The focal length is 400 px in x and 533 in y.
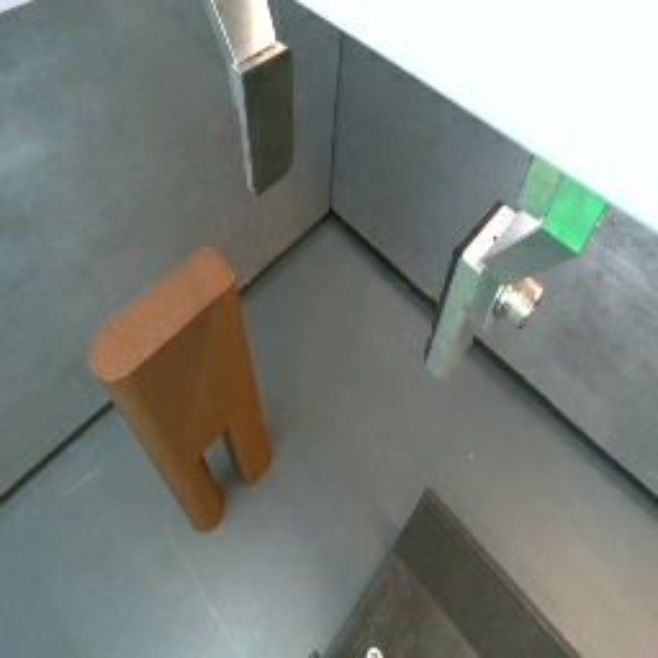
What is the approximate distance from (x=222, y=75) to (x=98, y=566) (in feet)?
0.994

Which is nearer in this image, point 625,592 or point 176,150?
point 625,592

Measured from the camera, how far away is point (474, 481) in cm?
29.1

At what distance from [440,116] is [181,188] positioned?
230 mm

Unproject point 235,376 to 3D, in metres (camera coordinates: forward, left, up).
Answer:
(0.209, 0.045, -0.017)

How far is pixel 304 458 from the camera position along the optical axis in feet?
0.986

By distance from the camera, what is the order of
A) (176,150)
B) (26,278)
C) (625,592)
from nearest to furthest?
(625,592), (26,278), (176,150)

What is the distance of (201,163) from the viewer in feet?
1.123

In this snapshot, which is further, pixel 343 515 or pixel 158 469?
pixel 343 515

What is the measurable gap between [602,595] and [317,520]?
0.616ft

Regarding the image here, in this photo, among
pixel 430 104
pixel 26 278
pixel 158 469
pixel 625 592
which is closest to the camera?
pixel 158 469

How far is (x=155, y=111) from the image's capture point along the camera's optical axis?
32.2 centimetres

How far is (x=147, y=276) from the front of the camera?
32.4 centimetres

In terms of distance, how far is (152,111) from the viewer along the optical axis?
0.321 meters

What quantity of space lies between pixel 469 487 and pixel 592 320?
0.130 metres

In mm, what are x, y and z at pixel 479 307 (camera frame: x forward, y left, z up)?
(116, -46, 5)

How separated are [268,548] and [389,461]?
9.8cm

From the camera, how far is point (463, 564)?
239 mm

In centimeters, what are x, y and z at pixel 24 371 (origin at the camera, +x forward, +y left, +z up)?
(28.3, 21.1, -2.1)

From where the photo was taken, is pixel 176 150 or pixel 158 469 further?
pixel 176 150

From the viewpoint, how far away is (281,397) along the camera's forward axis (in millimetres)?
324

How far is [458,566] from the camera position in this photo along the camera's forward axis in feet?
0.788

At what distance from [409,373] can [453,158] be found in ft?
0.482
